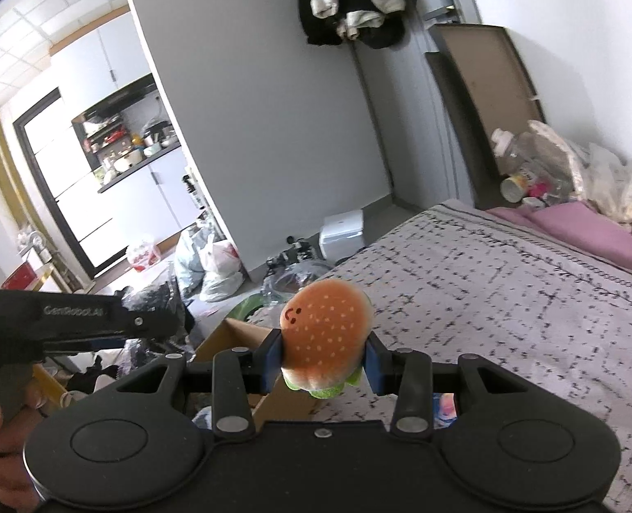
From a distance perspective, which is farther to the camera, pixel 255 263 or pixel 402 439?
pixel 255 263

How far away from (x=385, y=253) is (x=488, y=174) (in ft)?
1.124

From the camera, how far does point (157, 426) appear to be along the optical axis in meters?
0.050

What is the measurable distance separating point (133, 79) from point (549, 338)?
2.781 metres

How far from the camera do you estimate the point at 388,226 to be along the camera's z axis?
1534 mm

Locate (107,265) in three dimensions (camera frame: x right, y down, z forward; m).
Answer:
(-2.101, 0.076, 2.563)

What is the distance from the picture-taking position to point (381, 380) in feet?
0.295

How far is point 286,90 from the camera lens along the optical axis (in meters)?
1.228

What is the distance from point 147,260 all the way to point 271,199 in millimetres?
1377

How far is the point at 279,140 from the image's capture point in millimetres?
1309

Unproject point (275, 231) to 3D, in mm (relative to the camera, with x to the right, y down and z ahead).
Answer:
(-195, -120, 1465)

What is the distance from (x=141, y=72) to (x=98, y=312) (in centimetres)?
261.9

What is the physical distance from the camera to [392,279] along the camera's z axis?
1.602ft

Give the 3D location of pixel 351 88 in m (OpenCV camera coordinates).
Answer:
(0.171, -0.834, 1.348)

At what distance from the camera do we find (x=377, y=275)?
50.8cm

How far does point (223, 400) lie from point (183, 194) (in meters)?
2.505

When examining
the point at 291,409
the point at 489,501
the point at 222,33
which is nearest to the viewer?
the point at 489,501

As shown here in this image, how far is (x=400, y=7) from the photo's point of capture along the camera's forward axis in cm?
78.6

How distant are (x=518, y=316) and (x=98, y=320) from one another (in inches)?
16.92

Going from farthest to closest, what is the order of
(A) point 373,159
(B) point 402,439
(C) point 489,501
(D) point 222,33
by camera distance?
(A) point 373,159, (D) point 222,33, (B) point 402,439, (C) point 489,501

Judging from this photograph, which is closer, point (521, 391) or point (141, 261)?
point (521, 391)

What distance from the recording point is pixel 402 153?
141.7 cm
